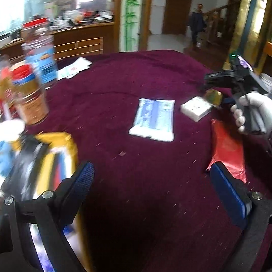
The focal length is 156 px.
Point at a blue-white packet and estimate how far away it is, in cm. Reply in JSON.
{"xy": [154, 118], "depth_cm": 34.7}
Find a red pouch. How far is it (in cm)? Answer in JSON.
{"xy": [228, 149], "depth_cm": 28.6}
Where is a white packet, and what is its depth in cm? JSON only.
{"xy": [196, 108], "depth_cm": 38.4}
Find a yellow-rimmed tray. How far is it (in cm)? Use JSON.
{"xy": [71, 143], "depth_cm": 24.5}
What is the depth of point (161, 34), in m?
4.394
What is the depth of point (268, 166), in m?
0.281
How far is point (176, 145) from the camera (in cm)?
31.5
